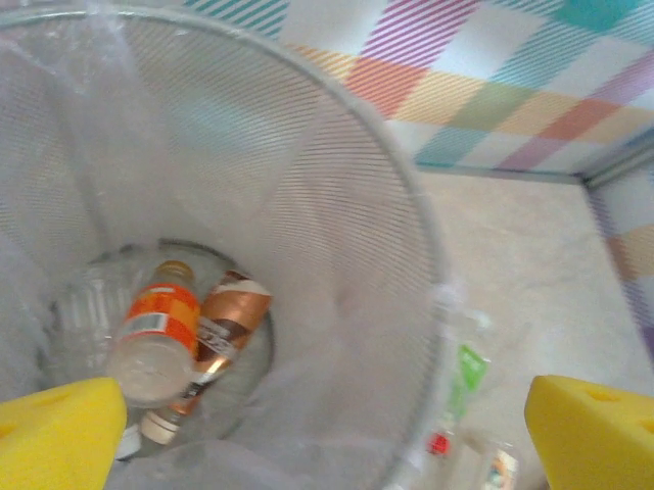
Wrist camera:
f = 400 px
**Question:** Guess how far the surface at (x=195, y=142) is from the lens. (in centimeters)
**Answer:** About 27.5 cm

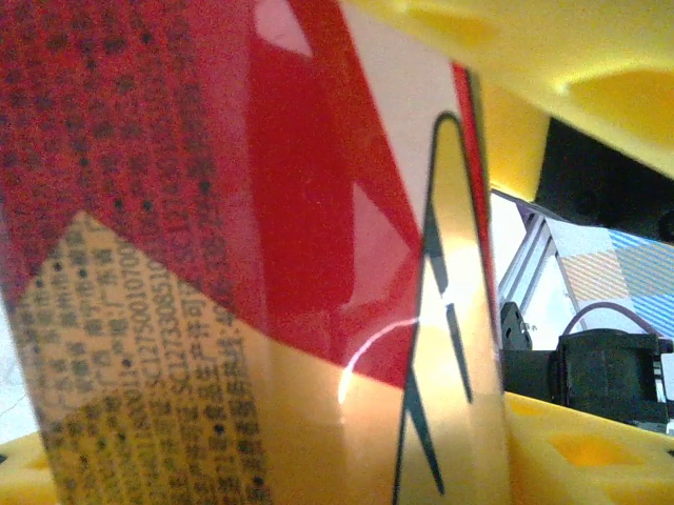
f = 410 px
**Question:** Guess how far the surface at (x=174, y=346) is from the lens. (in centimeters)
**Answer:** About 4.9 cm

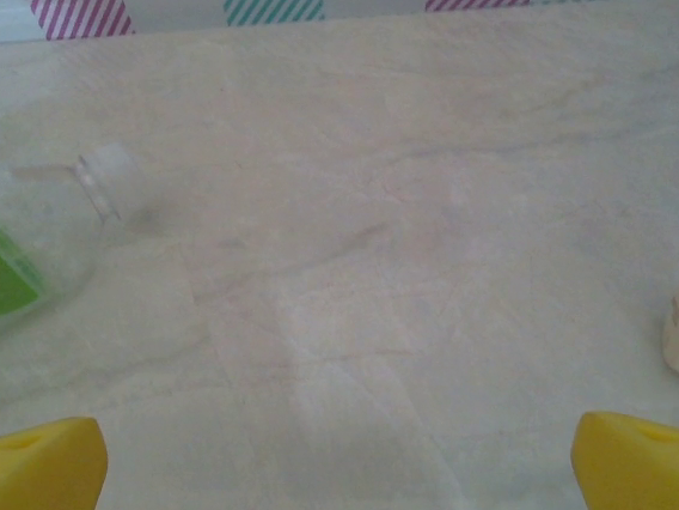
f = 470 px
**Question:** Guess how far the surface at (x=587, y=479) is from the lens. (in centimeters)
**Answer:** About 9.0 cm

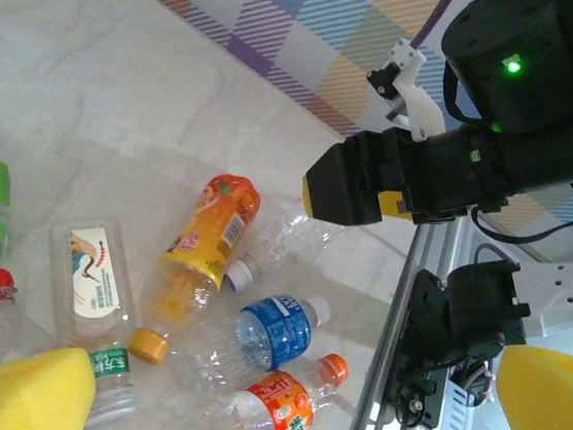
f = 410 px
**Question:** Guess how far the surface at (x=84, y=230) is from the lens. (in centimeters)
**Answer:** About 33.8 cm

